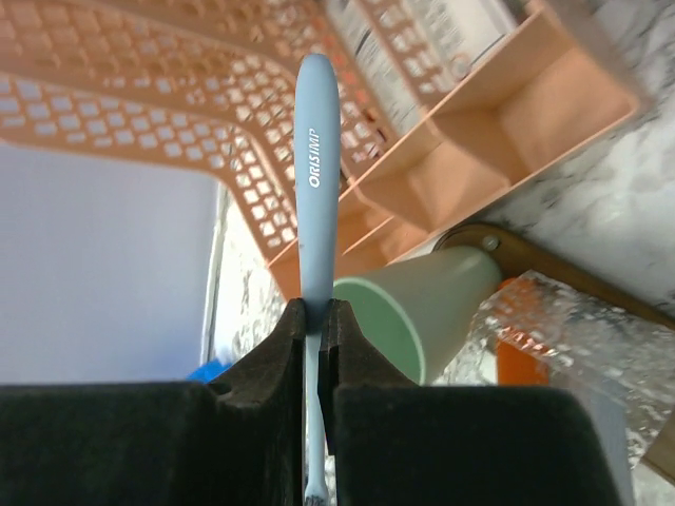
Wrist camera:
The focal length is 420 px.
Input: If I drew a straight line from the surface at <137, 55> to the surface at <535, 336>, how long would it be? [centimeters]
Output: 37.6
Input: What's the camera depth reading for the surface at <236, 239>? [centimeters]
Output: 64.6
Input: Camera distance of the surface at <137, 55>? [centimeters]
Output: 35.2
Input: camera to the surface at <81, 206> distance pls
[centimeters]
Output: 52.4
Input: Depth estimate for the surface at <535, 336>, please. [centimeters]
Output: 22.8
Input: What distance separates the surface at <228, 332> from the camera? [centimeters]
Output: 76.3
